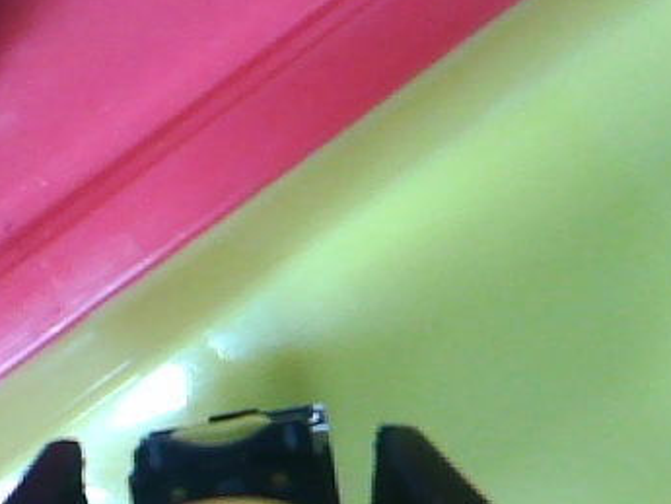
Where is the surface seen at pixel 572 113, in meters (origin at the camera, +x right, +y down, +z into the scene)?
(0.043, -0.026, 0.184)

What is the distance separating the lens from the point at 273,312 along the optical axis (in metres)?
0.18

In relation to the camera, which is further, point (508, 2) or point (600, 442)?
point (600, 442)

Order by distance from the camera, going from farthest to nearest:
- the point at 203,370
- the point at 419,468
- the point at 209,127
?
the point at 203,370 > the point at 209,127 > the point at 419,468

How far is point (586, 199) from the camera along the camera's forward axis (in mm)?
183

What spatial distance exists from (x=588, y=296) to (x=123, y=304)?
0.279ft

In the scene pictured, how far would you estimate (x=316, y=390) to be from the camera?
18.2 cm

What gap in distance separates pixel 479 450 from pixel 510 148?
0.06 m

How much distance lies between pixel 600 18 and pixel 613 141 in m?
0.02

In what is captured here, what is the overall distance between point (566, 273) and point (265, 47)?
7.0 cm

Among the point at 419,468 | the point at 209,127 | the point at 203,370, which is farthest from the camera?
the point at 203,370

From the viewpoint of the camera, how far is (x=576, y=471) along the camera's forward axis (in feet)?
0.60

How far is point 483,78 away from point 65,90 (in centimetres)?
7.9

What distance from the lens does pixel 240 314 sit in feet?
0.60

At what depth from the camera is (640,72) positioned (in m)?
0.18

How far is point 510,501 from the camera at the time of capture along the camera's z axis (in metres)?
0.18

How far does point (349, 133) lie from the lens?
15.5 cm

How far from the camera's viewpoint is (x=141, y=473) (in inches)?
4.52

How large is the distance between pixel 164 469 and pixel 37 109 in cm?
9.5

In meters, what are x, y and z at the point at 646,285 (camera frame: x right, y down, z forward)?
(0.056, 0.006, 0.183)

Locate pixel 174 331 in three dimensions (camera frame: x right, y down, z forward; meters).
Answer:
(-0.031, 0.015, 0.181)
